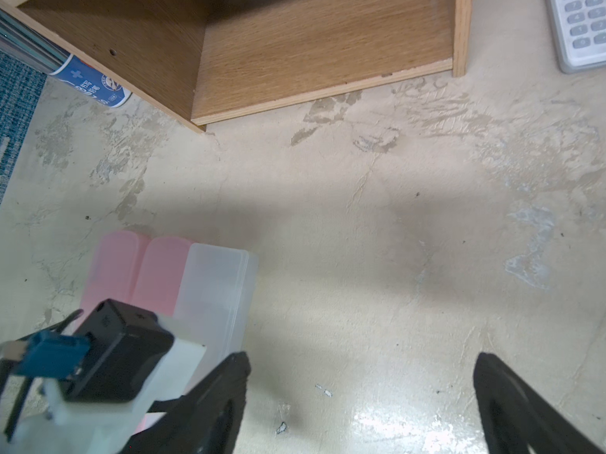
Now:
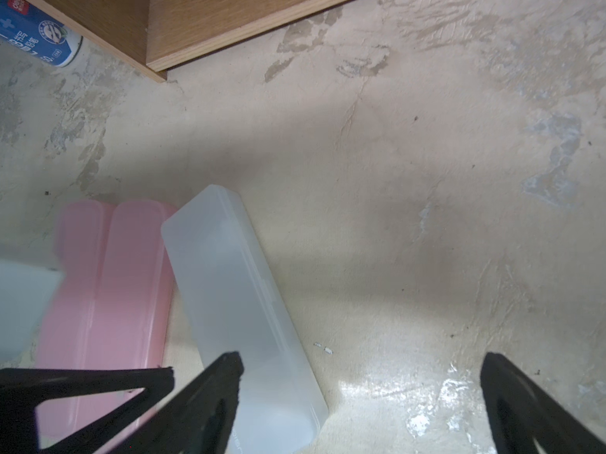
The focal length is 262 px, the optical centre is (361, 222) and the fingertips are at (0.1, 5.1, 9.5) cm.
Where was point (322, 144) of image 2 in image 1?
[335, 206]
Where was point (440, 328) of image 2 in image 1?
[428, 383]
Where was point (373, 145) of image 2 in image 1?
[380, 212]
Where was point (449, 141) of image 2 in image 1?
[445, 218]
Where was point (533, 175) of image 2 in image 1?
[514, 256]
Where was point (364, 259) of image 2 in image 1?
[365, 313]
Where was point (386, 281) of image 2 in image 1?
[383, 335]
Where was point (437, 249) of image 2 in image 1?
[429, 312]
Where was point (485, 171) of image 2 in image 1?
[473, 247]
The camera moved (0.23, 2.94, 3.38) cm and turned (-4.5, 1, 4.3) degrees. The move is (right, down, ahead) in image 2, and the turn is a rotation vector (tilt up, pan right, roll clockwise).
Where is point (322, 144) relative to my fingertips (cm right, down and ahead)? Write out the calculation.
In image 1: (335, 206)
Lens distortion: small, but non-square pixels can throw off triangulation
Depth ≈ 22.7 cm
Right of the camera ≈ -3.4 cm
Down from the camera ≈ -6.3 cm
Offset = (right, down, depth) - fingertips = (-3.4, -6.3, 22.7) - (0.1, 5.1, 9.5) = (-3.5, -11.4, 13.2) cm
Would closing now pinch that exact spot? no
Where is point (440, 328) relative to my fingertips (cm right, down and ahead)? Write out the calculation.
In image 1: (428, 383)
Lens distortion: small, but non-square pixels can throw off triangulation
Depth ≈ 18.1 cm
Right of the camera ≈ 5.5 cm
Down from the camera ≈ 6.8 cm
Offset = (right, down, depth) - fingertips = (5.5, 6.8, 18.1) - (0.1, 5.1, 9.5) = (5.4, 1.7, 8.6) cm
Would closing now pinch that exact spot? no
